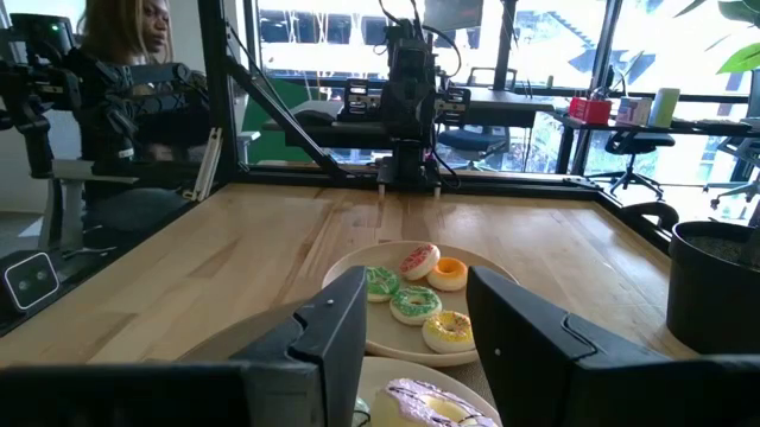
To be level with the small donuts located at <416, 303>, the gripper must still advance 22.3 centimeters.
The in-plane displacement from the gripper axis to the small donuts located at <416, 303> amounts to 2.1 centimeters to the right and 15.4 centimeters down.
